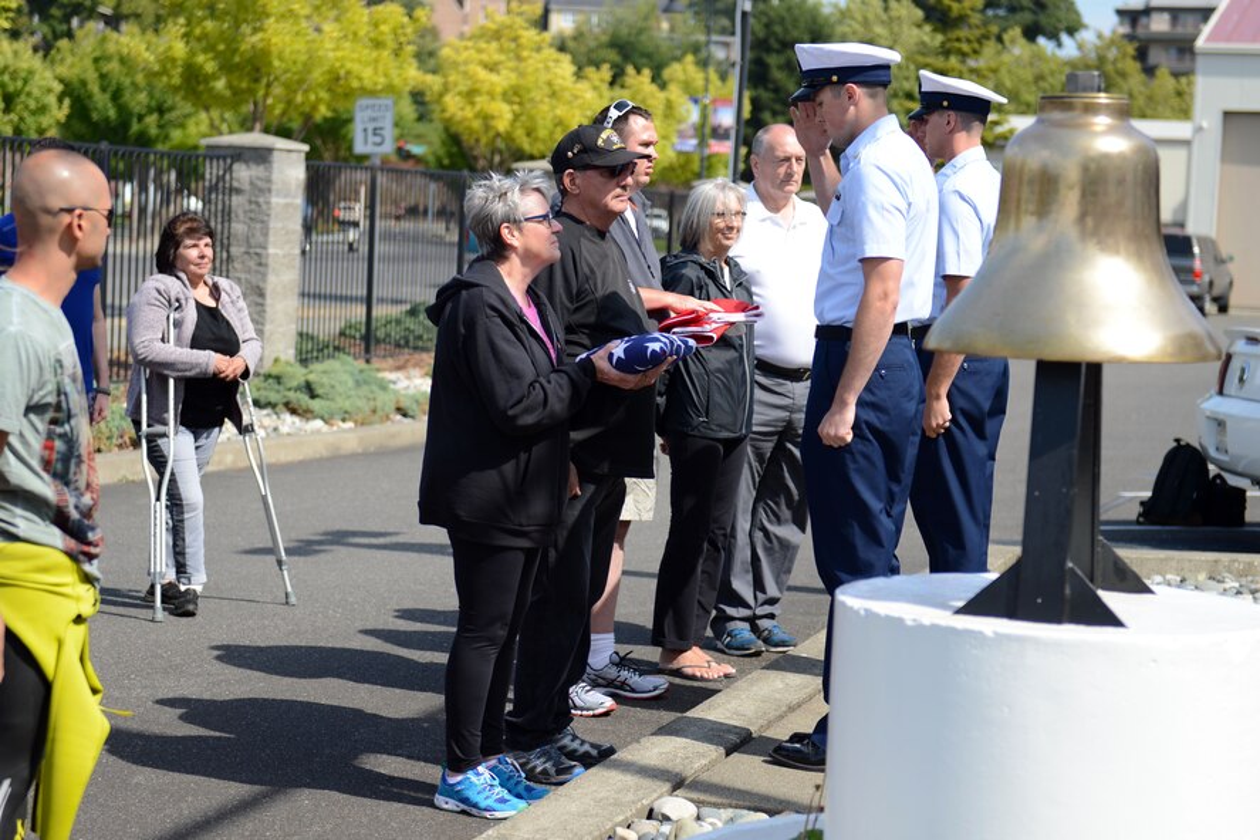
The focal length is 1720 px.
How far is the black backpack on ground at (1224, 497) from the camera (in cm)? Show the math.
Opposite edges: (1219, 473), (1219, 527)
Actual size ≈ 33.2 cm
Apparent size = 527 - 473 = 54 px
Depth = focal length × actual size / apparent size = 1720 × 33.2 / 54 = 1057.5 cm
